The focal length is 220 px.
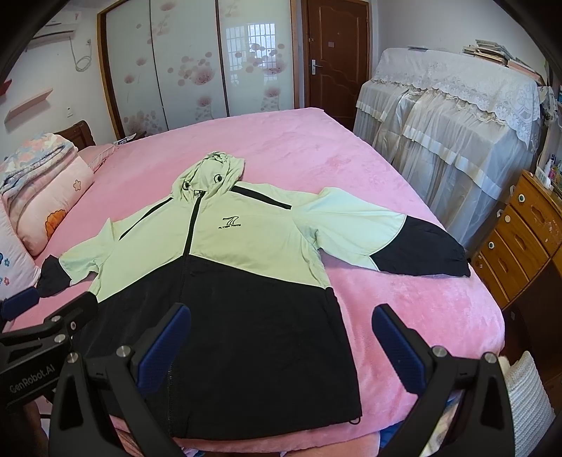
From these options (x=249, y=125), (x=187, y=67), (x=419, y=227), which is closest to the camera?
(x=419, y=227)

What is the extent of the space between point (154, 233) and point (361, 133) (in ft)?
6.217

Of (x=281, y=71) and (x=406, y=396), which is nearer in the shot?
(x=406, y=396)

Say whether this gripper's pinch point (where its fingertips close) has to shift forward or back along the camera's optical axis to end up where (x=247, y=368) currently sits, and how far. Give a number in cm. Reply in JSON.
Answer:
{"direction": "forward", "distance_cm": 14.6}

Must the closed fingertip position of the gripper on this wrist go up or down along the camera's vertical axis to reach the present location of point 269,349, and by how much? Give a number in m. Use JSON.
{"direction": "down", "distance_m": 0.127}

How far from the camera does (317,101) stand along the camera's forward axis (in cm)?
243.0

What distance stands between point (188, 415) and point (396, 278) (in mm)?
433

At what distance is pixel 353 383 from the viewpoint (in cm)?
25.1

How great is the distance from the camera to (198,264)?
1.367 feet

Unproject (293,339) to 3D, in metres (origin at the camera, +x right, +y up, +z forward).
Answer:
(0.019, -0.150, 0.308)

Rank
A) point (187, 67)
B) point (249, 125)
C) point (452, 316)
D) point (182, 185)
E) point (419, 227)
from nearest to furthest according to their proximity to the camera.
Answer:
point (452, 316) → point (419, 227) → point (182, 185) → point (249, 125) → point (187, 67)

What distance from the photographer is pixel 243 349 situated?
11.67 inches

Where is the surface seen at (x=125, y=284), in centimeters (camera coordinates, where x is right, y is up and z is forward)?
(-34.9, -9.7, 38.2)

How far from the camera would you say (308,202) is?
20.88 inches

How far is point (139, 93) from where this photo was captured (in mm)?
1544

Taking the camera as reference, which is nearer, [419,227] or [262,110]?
[419,227]

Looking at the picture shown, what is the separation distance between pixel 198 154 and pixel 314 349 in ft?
3.049

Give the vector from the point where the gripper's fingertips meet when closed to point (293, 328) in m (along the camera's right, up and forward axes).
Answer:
(0.018, -0.100, 0.189)

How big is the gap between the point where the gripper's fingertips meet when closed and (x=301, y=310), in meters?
0.225

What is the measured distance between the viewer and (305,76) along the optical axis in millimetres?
2139

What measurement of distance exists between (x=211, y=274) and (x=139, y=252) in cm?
22.7

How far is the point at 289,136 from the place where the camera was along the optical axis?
0.940 m

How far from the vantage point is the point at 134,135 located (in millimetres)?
1677

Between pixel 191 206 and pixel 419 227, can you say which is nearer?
pixel 419 227

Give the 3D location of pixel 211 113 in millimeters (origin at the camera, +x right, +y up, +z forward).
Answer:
(-742, 1365, 1911)

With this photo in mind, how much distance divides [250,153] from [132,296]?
0.686 metres

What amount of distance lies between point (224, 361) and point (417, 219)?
545 mm
